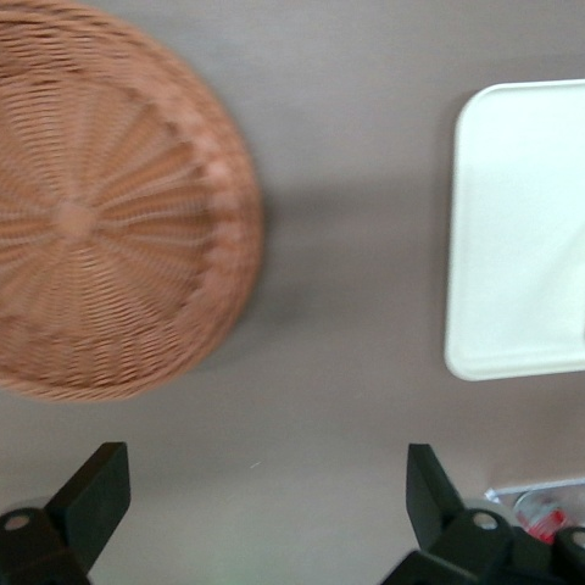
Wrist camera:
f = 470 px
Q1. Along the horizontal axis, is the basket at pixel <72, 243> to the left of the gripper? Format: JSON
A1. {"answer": true}

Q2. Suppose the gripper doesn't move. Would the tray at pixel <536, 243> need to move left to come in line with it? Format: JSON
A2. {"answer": true}

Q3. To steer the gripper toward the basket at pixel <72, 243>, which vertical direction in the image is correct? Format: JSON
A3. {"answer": "up"}

